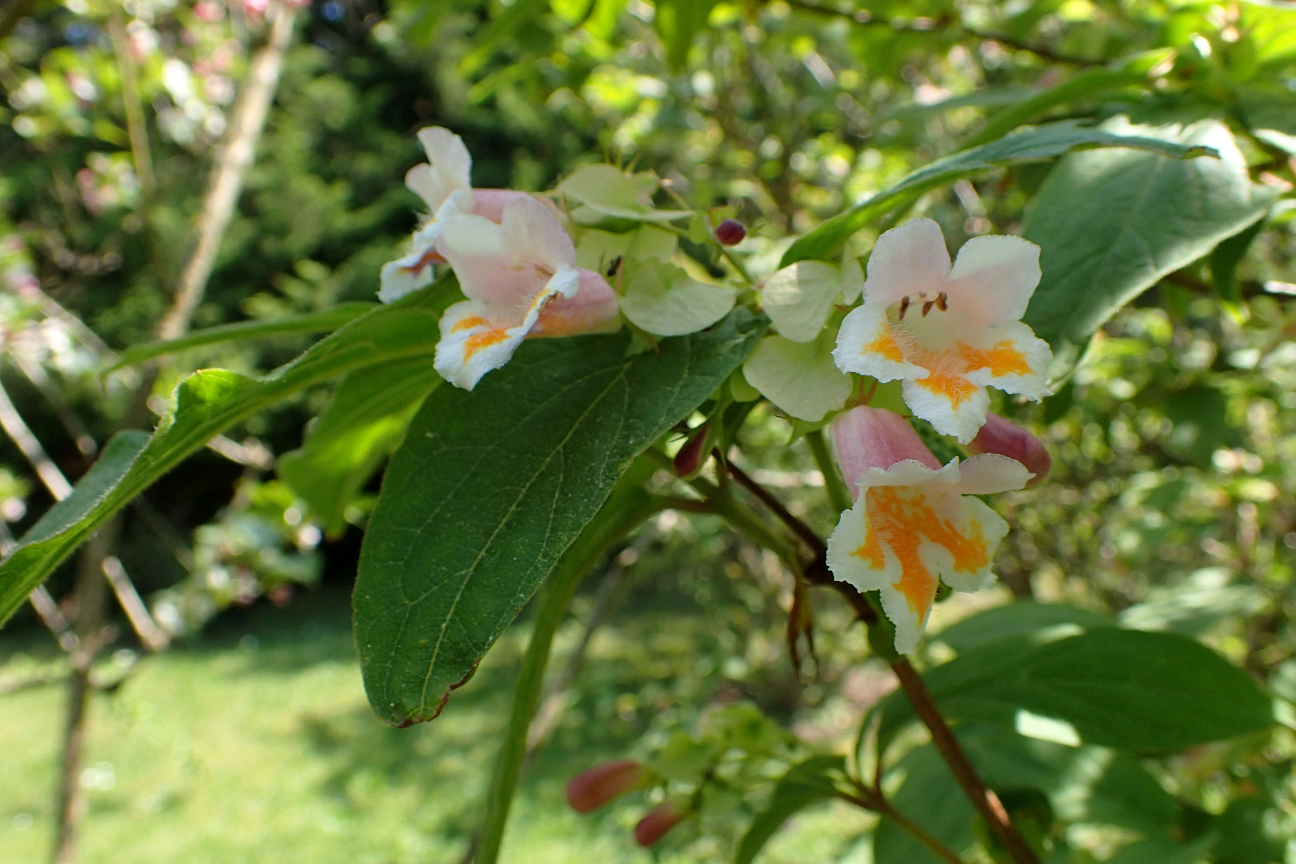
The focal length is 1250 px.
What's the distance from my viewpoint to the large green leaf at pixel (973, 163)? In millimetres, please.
170 millimetres
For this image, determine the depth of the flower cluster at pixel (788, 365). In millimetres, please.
177 millimetres
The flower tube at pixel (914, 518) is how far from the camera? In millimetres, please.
172 millimetres
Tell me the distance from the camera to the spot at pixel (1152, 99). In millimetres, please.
247 millimetres
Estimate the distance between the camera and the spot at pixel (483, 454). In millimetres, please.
176 millimetres
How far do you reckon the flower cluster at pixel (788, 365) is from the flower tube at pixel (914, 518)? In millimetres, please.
28 millimetres
